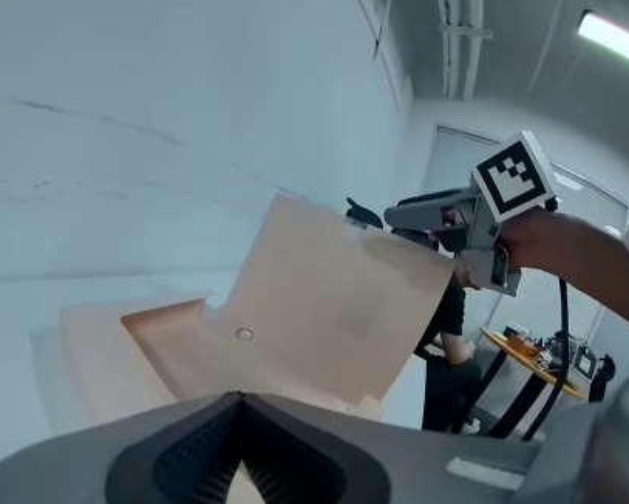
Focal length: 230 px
How far is the surface at <394, 289> from where the picture was taken? (in centimetres) Roughly is fine.
35

Please determine how far apart the surface at <47, 300> and the surface at <175, 184> are. (in centimetres) Roughly is fine.
36

Along the viewing direction, how far away is the surface at <175, 184>? (in centimetres) Roughly is fine.
47

Say how far the surface at <248, 93> is from the surface at <95, 91>. (in centimetres) Roughly is fine.
40

